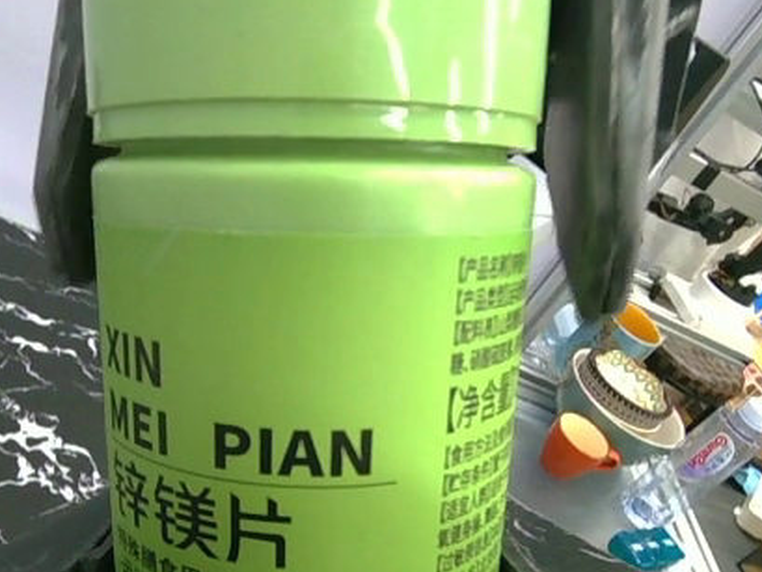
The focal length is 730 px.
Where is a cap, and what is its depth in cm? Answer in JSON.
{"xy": [306, 28], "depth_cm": 6.1}
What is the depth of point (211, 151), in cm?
6.7
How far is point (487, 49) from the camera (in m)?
0.067
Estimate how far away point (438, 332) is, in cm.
7.0
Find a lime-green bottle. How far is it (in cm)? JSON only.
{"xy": [315, 86], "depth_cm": 6.2}
